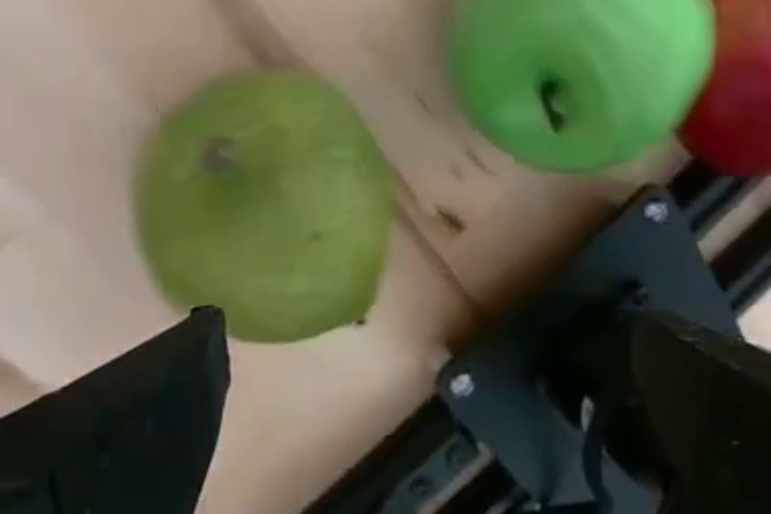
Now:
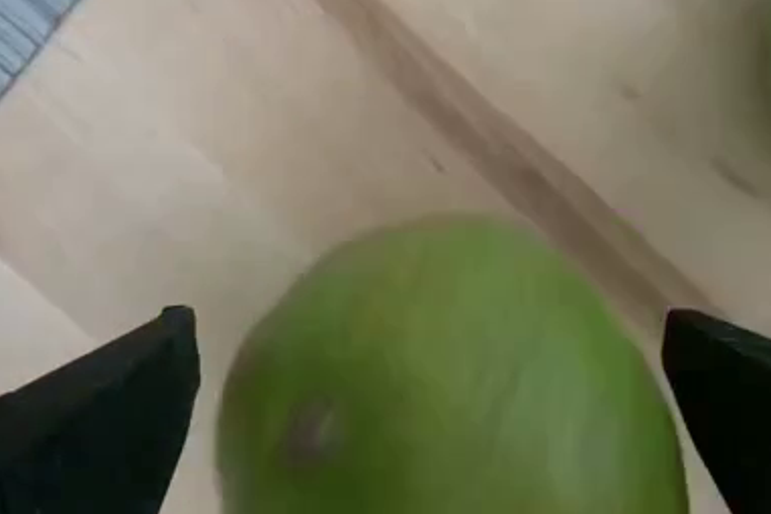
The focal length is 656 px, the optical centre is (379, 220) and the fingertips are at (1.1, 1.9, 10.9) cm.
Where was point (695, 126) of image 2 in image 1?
[405, 70]
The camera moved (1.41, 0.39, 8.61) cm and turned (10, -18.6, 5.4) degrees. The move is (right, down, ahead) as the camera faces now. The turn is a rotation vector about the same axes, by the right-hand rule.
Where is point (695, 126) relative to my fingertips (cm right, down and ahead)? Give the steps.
In image 1: (405, 70)
Lens distortion: small
Without the rotation = (405, 70) rotated by (-10, 18.6, -5.4) degrees = (616, 170)
Parallax in x = 616 - 695 = -79 px
Pixels from centre = 616 - 379 = 237 px
Depth = (focal length × move right - pixels from centre × move ahead) / parallax = (656 × 1.41 - 237 × 8.61) / (-79) = (924.96 - 2040.57) / (-79) = -1115.61 / (-79) = 14.1 cm
Right of the camera = (x - centre x) × depth / focal length = (695 - 379) × 14.1 / 656 = 6.8 cm
Down from the camera = (y - centre y) × depth / focal length = (126 - 220) × 14.1 / 656 = -2.0 cm
From the fingertips = (right, down, depth) - fingertips = (6.8, -2.0, 14.1) - (1.1, 1.9, 10.9) = (5.7, -3.9, 3.2) cm
Between the fingers? no
